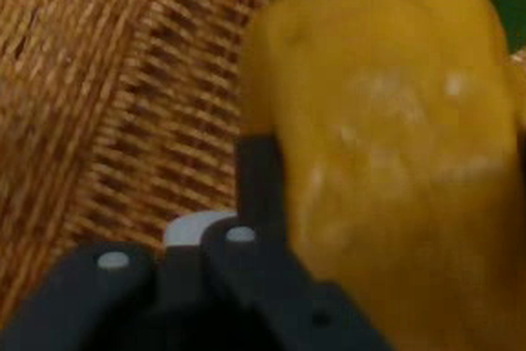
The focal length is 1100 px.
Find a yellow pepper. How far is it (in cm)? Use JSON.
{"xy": [384, 83], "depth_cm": 18.4}
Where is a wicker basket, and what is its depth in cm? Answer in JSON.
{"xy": [31, 103], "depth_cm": 29.9}
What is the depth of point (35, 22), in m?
0.298
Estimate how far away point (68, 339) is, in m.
0.122
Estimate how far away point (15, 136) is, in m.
0.295
